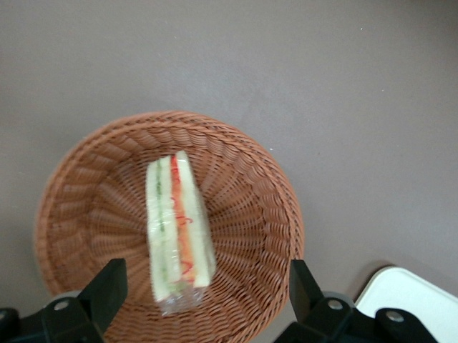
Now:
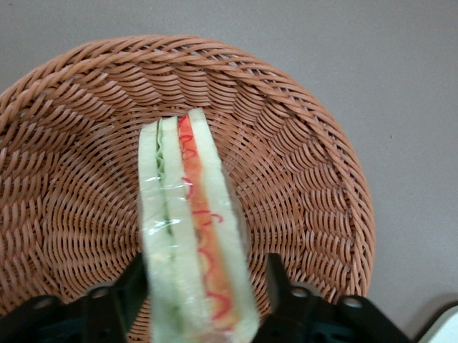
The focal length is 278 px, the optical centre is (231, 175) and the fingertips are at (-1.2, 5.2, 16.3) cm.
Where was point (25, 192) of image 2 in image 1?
[76, 211]
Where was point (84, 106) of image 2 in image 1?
[112, 154]
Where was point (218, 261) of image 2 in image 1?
[187, 244]
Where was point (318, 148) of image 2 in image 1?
[259, 169]
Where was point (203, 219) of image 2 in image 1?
[181, 221]
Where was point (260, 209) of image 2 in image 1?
[231, 210]
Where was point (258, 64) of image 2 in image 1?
[217, 123]
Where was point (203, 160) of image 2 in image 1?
[183, 185]
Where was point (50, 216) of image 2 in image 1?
[93, 226]
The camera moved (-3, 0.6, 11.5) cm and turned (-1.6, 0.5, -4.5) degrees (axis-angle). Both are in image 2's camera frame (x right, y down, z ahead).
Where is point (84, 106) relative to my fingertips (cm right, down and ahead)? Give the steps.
In image 1: (112, 154)
Lens distortion: small
Without the rotation = (112, 154) rotated by (1.6, -0.5, 4.5) degrees = (111, 137)
Disparity in y = 137 - 106 = 31 px
Pixels from centre = 137 - 175 = -38 px
Depth = (focal length * move down - pixels from centre * move ahead) / disparity = (278 * 0.6 - (-38) * 11.5) / 31 = (166.8 - (-437)) / 31 = 603.8 / 31 = 19.5 cm
Right of the camera = (x - centre x) * depth / focal length = (84 - 231) * 19.5 / 278 = -10.3 cm
Down from the camera = (y - centre y) * depth / focal length = (106 - 175) * 19.5 / 278 = -4.8 cm
Offset = (right, down, depth) - fingertips = (-10.3, -4.8, 19.5) - (-1.2, 5.2, 16.3) = (-9.1, -10.0, 3.2) cm
Would the fingertips close on that exact spot? no
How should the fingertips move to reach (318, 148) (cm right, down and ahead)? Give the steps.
In image 1: (259, 169)
Lens distortion: small
Without the rotation = (259, 169) rotated by (1.6, -0.5, 4.5) degrees = (257, 163)
Disparity in x = 257 - 318 = -61 px
Pixels from centre = 257 - 231 = 26 px
Depth = (focal length * move right - pixels from centre * move ahead) / disparity = (278 * (-3) - 26 * 11.5) / (-61) = (-834 - 299) / (-61) = -1133 / (-61) = 18.6 cm
Right of the camera = (x - centre x) * depth / focal length = (318 - 231) * 18.6 / 278 = 5.8 cm
Down from the camera = (y - centre y) * depth / focal length = (148 - 175) * 18.6 / 278 = -1.8 cm
Offset = (right, down, depth) - fingertips = (5.8, -1.8, 18.6) - (-1.2, 5.2, 16.3) = (7.0, -7.0, 2.3) cm
Would the fingertips close on that exact spot? no
